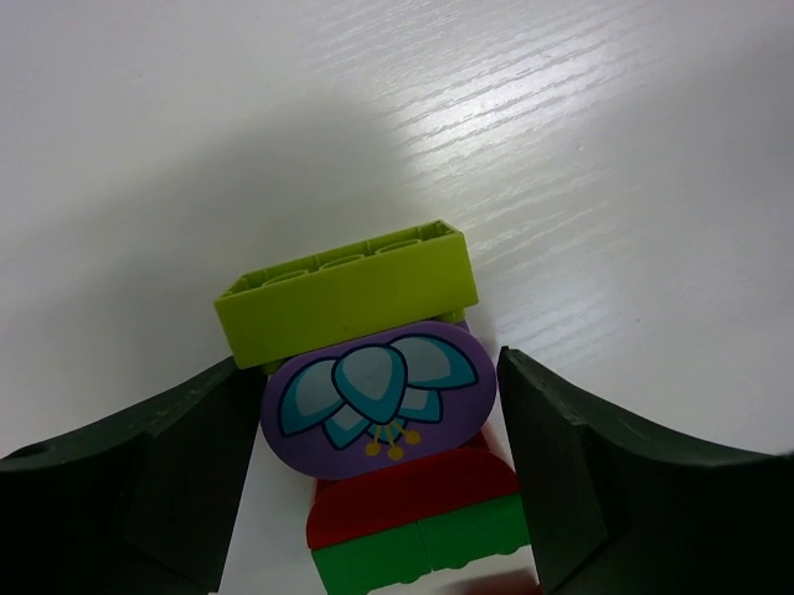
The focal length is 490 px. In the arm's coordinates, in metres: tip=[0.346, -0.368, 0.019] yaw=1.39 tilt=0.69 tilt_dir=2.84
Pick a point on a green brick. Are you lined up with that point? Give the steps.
Green brick: pixel (469, 533)
Going straight down, the gripper lands at: (379, 358)
Offset right in the image: about 0.022 m
Offset up in the image: about -0.044 m
Image right, in the arm's axes = (cos(yaw), sin(yaw)) = (cos(1.39), sin(1.39)) = (0.180, 0.984)
Image up, in the arm's axes = (-sin(yaw), cos(yaw)) = (-0.984, 0.180)
Move = offset right * image right + offset up * image up = 0.022 * (0.180, 0.984) + (-0.044) * (-0.984, 0.180) = (0.047, 0.014) m
Target = tip + move = (0.346, -0.368) + (0.047, 0.014) = (0.393, -0.354) m
Length of the move = sqrt(0.047^2 + 0.014^2) = 0.049 m
Lined up (within 0.02 m)? 0.049 >= 0.02, so no
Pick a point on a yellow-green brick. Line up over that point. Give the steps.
Yellow-green brick: pixel (365, 288)
Going straight down, the gripper lands at: (379, 358)
Offset right in the image: about -0.005 m
Offset up in the image: about 0.027 m
Image right, in the arm's axes = (cos(yaw), sin(yaw)) = (cos(1.39), sin(1.39)) = (0.180, 0.984)
Image up, in the arm's axes = (-sin(yaw), cos(yaw)) = (-0.984, 0.180)
Move = offset right * image right + offset up * image up = -0.005 * (0.180, 0.984) + 0.027 * (-0.984, 0.180) = (-0.027, 0.000) m
Target = tip + move = (0.346, -0.368) + (-0.027, 0.000) = (0.319, -0.368) m
Length of the move = sqrt((-0.027)^2 + 0.000^2) = 0.027 m
Lined up to begin with (within 0.02 m)? 0.027 >= 0.02, so no
